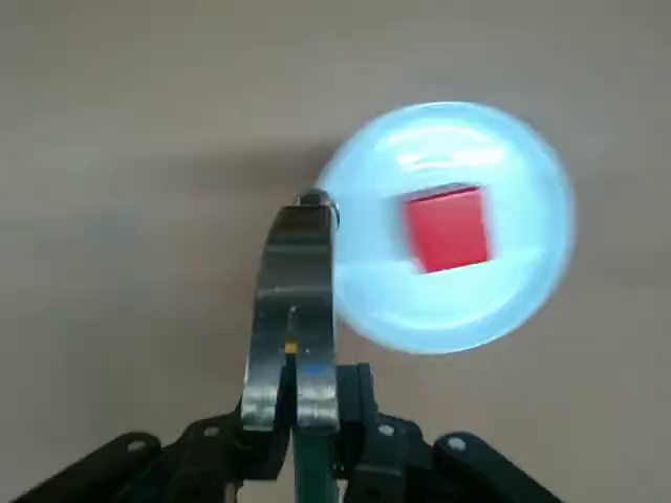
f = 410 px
| shallower of the point at (395, 149) and the point at (413, 387) | The point at (395, 149). |
| farther from camera (the point at (409, 265) vs the point at (249, 465)) | The point at (409, 265). |
| the point at (372, 210) depth estimate | 298 mm. |
| depth of the point at (482, 413) | 340 mm. |
| distance camera to the point at (485, 333) | 309 mm. |
| distance the point at (249, 465) to the point at (482, 413) | 287 mm. |
| distance the point at (485, 333) to the point at (372, 210) | 128 mm. |
